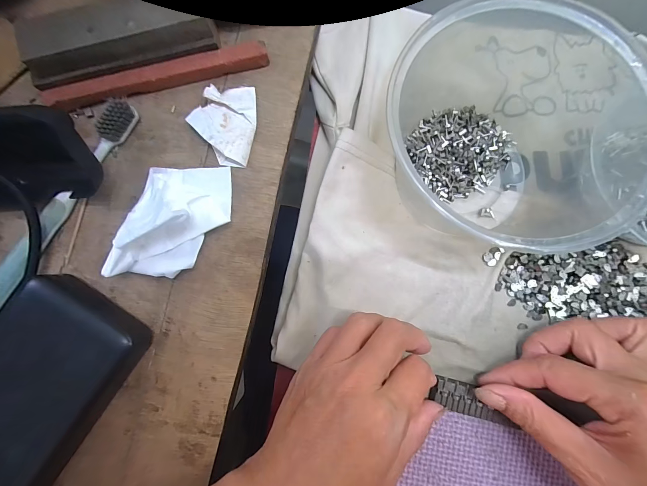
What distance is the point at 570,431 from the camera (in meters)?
0.16

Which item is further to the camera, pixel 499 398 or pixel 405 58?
pixel 499 398

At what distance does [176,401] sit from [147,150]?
0.16 meters

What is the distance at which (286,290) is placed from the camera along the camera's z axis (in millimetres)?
218

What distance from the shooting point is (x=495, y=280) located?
8.12 inches

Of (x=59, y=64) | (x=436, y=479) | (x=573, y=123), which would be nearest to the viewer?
(x=59, y=64)

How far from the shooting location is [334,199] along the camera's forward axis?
204mm

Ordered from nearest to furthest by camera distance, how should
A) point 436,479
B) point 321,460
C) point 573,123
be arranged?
point 321,460
point 436,479
point 573,123

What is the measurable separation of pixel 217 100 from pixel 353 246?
0.13m

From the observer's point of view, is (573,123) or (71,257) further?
(573,123)

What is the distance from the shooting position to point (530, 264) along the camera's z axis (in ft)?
0.67

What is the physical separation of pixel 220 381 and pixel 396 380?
10.8 cm

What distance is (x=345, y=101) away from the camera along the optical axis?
0.704 feet

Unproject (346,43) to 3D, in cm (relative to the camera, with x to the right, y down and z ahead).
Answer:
(1.8, -15.7, 22.6)

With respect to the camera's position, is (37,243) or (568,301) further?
(568,301)

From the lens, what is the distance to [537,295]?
0.20 meters

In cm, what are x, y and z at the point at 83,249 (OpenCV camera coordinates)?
(-15.6, 0.4, 18.6)

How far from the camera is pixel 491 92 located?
0.23 m

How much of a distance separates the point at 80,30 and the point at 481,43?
0.28m

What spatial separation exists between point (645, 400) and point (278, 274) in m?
0.21

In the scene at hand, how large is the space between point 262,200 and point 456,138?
0.15 m

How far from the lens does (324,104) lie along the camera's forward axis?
221mm

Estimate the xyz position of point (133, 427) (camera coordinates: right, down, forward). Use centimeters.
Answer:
(-11.6, 11.3, 17.6)
